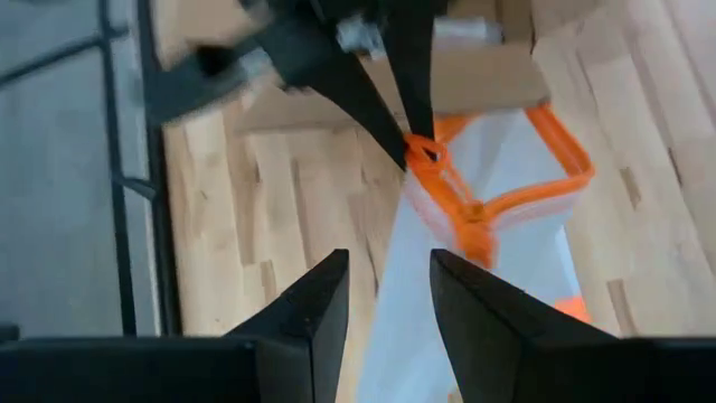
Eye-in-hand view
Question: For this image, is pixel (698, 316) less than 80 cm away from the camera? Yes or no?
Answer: yes

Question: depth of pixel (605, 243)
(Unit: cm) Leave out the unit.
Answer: 35.7

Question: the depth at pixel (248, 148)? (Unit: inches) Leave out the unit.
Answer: 18.8

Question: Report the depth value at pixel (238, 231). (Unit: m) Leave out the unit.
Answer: 0.465

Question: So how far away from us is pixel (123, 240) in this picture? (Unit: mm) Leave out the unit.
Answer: 1621

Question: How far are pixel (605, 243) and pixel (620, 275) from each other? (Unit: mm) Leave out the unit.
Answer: 33

